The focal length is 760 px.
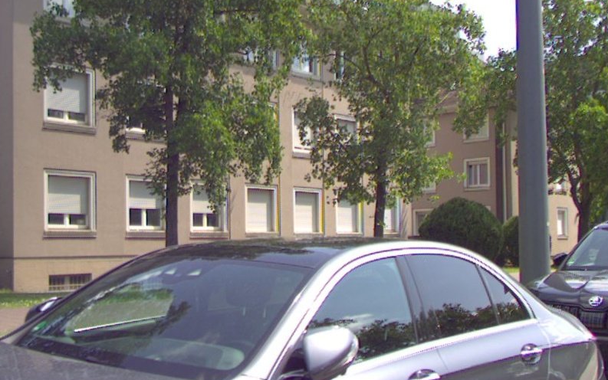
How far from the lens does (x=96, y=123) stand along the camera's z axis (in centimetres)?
2647

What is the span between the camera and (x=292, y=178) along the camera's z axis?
35.0m

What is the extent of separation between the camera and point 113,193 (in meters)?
26.9

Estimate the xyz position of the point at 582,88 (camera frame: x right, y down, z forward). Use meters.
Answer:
(15.01, -5.34, 45.65)

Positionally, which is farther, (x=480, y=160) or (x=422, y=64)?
(x=480, y=160)

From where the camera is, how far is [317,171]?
104 feet

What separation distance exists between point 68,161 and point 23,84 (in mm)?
2949

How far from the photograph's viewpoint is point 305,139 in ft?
98.0

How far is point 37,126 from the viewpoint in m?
24.5

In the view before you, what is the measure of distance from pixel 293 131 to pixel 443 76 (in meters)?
8.93

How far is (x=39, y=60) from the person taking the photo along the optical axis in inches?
796

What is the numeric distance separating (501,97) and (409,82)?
23552mm

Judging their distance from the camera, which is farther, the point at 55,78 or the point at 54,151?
the point at 54,151

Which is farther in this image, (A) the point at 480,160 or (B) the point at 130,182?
(A) the point at 480,160

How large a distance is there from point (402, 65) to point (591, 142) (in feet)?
63.6

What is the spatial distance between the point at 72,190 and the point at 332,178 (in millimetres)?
10756

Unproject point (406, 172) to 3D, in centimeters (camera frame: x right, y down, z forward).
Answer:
(354, -57, 2859)

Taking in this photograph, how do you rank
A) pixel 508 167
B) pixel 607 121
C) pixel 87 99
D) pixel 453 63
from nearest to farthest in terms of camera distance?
pixel 87 99, pixel 453 63, pixel 607 121, pixel 508 167

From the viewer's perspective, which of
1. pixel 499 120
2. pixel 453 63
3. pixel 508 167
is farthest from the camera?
pixel 508 167

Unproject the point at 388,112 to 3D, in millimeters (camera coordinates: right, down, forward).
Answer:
(2848, -2643, 28086)

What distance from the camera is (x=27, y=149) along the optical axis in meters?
24.2

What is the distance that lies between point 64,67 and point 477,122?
29282 millimetres

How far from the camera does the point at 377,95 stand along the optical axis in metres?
28.9
